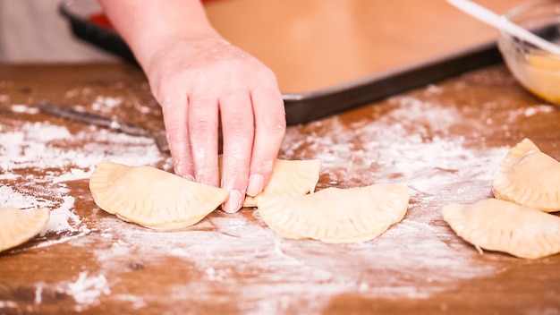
Taking its longest dimension, the uncooked empanada @ 336,212 measures about 10.0 centimetres.
